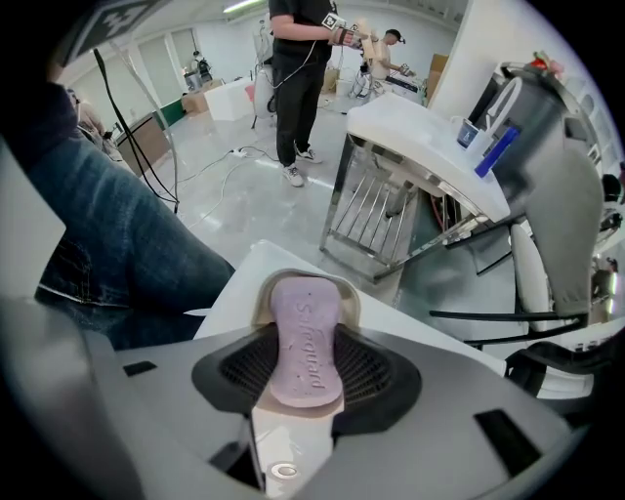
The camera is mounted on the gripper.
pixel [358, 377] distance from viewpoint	2.8 inches
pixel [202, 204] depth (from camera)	40.8 inches
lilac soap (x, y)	[303, 308]
